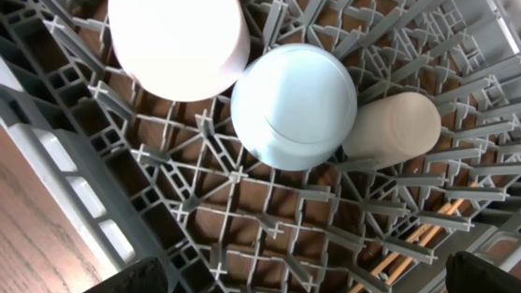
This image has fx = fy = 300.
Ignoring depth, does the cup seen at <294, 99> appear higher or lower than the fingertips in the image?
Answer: Higher.
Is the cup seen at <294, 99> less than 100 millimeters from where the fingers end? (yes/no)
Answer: No.
